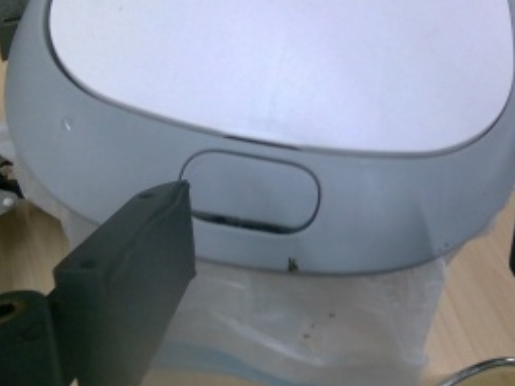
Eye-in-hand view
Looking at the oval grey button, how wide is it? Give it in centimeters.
2.1
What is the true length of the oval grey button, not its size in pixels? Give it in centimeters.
3.8
